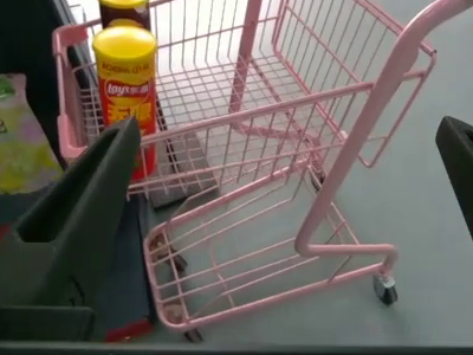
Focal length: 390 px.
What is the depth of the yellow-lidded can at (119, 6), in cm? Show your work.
Real size: about 6.1 cm
Edge pixels: (99, 6), (148, 6)
Size in pixels = 148 - 99 = 49 px
Depth = focal length * real size / size in pixels = 390 * 6.1 / 49 = 48.6 cm
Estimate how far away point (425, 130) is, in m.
1.450
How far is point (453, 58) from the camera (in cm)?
177.8
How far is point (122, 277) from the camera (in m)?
0.964
